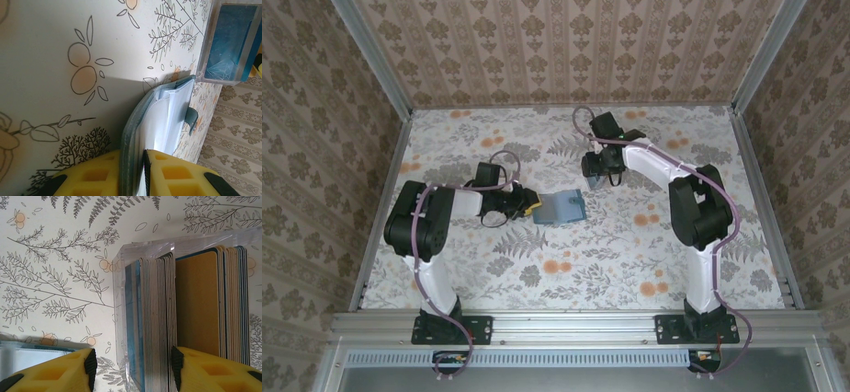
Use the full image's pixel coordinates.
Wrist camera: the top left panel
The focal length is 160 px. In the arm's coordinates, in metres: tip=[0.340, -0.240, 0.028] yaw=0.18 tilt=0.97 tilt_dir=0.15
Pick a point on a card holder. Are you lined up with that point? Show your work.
Card holder: at (163, 114)
Spot straight below the gripper: (118, 147)
Offset right in the picture ≈ 0.046 m
Offset up in the picture ≈ 0.003 m
Picture right, in the arm's axes = (cos(yaw), sin(yaw)) = (cos(0.18), sin(0.18)) = (0.984, 0.179)
Picture up, in the arm's axes = (-sin(yaw), cos(yaw)) = (-0.179, 0.984)
Move = offset right × picture right + offset up × picture up = 0.046 × (0.984, 0.179) + 0.003 × (-0.179, 0.984) = (0.045, 0.011) m
Goal = tip + move = (0.340, -0.240) + (0.045, 0.011) = (0.385, -0.229) m
Length of the move = √(0.045² + 0.011²) = 0.046 m
Lined up (within 0.02 m)? 0.046 ≥ 0.02, so no
